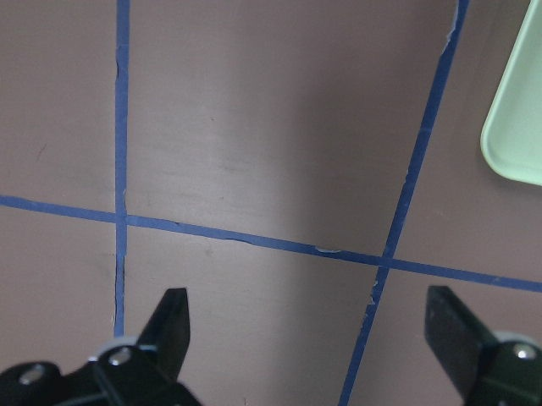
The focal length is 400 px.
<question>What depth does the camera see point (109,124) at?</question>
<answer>32.4 cm</answer>
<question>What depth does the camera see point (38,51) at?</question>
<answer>30.6 cm</answer>
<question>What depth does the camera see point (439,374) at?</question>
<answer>39.5 cm</answer>
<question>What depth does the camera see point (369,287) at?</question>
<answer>36.4 cm</answer>
